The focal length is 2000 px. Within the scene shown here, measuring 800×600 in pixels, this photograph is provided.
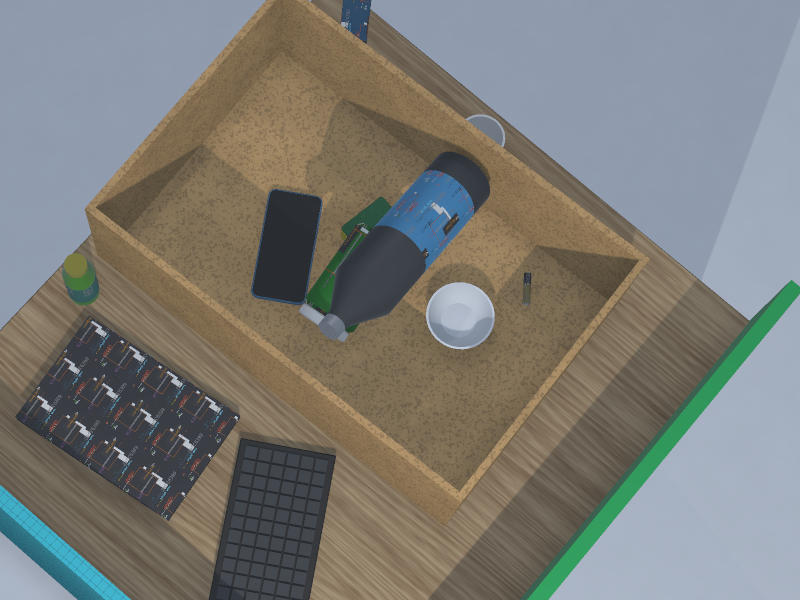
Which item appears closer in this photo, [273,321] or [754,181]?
[273,321]

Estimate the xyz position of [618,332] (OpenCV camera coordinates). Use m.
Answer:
(0.302, 0.045, 2.756)

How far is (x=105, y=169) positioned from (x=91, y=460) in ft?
3.839

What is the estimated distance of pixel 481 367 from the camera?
2.727m

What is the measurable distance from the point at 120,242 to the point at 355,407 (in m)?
0.400

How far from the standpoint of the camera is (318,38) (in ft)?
8.766

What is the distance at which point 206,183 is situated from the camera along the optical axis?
2.763 m

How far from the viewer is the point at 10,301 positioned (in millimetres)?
3638

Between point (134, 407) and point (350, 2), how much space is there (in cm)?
61.3

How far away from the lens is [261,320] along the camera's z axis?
272.1 cm

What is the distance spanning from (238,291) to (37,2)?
1.278m

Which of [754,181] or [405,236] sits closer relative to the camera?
[405,236]

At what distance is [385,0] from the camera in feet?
12.583

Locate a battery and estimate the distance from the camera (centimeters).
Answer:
(527, 288), 274.8 centimeters

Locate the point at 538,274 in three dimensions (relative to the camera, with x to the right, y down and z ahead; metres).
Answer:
(0.192, -0.035, 2.765)

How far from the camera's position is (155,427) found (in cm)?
266.0

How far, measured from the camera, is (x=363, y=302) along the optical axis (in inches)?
98.99
